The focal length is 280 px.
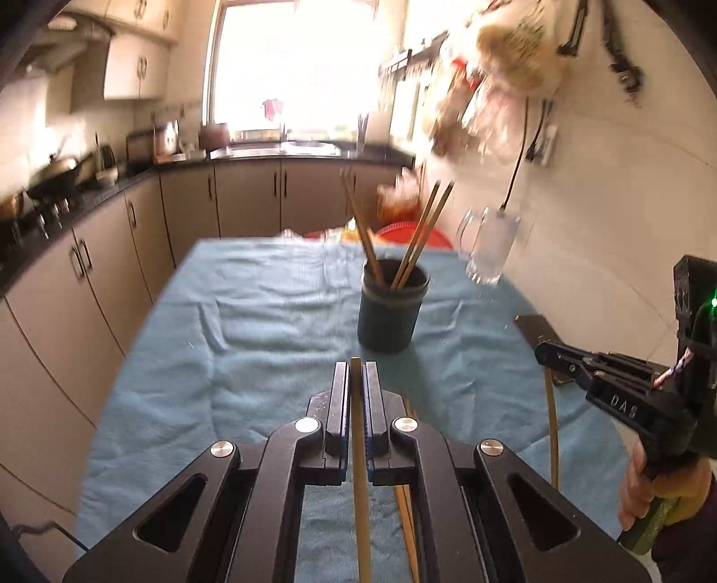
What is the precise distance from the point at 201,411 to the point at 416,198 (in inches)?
50.76

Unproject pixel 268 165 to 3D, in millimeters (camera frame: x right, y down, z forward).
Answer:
(-464, -698, 1272)

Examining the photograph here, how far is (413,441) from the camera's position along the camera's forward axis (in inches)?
2.88

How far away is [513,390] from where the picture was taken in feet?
1.063

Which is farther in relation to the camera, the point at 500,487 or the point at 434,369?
the point at 434,369

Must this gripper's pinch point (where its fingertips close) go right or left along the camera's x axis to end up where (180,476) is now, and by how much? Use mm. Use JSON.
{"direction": "left", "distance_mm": 47}

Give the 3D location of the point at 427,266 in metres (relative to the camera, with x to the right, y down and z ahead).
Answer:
(0.151, -0.070, 0.574)

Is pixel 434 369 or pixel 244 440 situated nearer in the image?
pixel 244 440

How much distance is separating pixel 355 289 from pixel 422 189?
103.5 centimetres

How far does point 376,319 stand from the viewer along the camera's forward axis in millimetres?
332

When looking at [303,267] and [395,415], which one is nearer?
[395,415]

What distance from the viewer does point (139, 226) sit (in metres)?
1.033

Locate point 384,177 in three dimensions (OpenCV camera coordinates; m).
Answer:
(0.153, -0.666, 1.409)

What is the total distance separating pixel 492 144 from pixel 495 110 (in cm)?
10.9

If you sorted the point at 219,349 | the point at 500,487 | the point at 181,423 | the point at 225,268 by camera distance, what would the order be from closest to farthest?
the point at 500,487 → the point at 181,423 → the point at 219,349 → the point at 225,268

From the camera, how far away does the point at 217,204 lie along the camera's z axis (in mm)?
1336

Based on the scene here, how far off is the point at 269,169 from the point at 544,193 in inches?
49.71

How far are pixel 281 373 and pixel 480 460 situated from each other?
281mm

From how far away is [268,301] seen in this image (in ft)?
1.355

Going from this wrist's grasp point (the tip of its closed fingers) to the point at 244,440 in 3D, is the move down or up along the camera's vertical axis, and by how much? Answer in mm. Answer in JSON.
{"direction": "down", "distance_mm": 106}

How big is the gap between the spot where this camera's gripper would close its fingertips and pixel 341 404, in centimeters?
4.1

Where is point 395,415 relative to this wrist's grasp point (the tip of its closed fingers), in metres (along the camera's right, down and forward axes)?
(0.013, 0.004, -0.043)

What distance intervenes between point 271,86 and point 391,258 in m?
1.958

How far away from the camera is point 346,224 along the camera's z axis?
155.2 centimetres

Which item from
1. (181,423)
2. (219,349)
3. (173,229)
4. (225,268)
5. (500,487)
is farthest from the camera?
(173,229)

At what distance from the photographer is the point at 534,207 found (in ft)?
1.957

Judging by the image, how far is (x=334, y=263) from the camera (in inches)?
20.94
